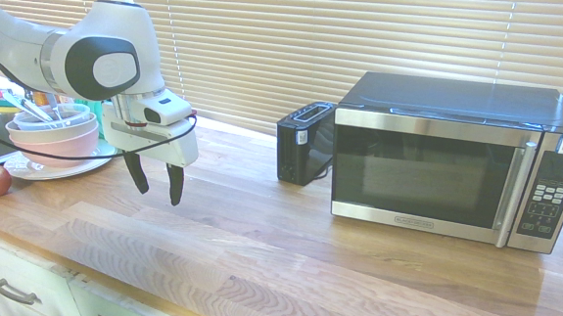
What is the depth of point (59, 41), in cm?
50.7
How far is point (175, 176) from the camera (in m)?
0.701
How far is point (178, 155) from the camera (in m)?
0.653
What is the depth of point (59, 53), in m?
0.502
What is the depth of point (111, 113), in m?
0.685
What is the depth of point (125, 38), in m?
0.557
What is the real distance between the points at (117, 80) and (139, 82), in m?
0.061
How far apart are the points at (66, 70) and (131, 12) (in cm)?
13.2
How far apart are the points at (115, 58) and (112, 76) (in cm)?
2.5
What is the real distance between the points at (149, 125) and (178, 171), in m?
0.101
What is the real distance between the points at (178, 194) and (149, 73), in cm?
22.5
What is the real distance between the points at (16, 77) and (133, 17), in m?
0.187
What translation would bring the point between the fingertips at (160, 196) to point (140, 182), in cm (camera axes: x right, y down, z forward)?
-3.7, -2.7, -0.3
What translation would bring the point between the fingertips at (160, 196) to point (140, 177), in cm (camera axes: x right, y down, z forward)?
-3.6, -3.6, -0.6
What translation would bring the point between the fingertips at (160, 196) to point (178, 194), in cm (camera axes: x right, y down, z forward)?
4.7, -0.4, -3.0
